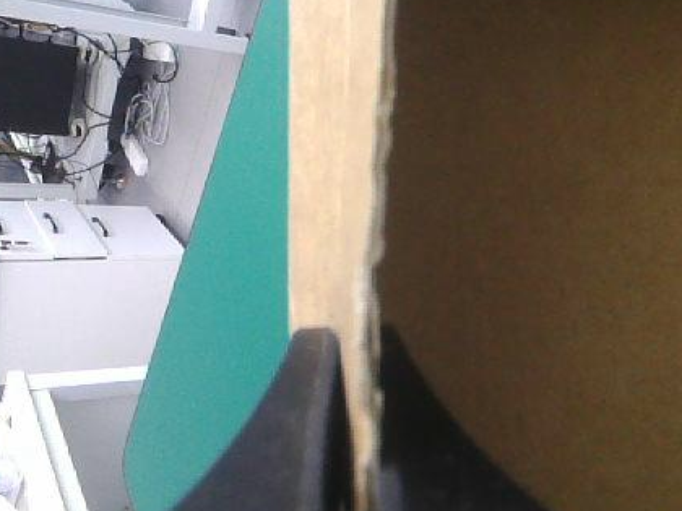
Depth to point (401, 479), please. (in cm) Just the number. 8.0
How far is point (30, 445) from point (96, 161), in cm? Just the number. 160.2
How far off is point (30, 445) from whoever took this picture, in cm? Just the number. 191.7
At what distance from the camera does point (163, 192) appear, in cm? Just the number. 304.8
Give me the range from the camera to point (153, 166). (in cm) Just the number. 312.4
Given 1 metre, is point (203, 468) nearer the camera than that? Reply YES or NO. YES.
